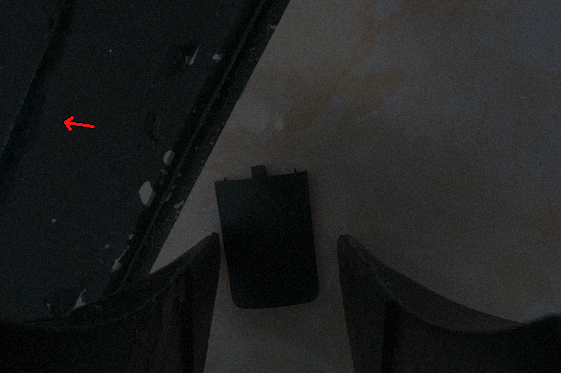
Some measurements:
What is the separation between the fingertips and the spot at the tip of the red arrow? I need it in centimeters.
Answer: roughly 10.1 cm
